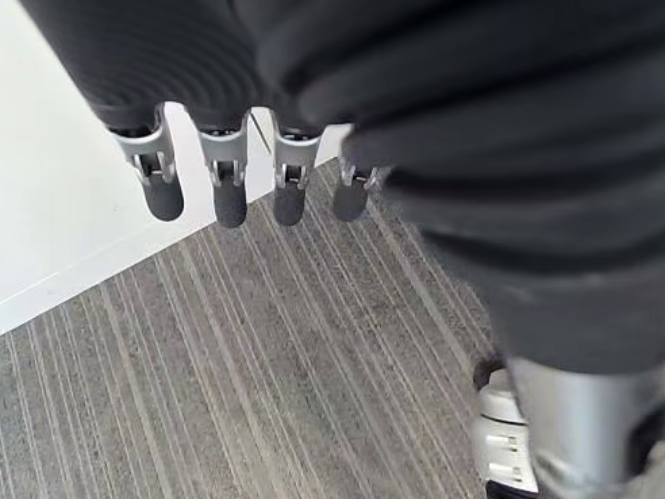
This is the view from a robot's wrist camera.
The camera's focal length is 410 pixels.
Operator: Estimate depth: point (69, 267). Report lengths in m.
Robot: 0.609
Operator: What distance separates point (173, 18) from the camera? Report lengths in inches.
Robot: 2.7
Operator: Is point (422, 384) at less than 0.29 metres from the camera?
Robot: no
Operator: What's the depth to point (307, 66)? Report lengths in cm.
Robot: 6.9
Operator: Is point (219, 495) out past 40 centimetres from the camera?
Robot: yes
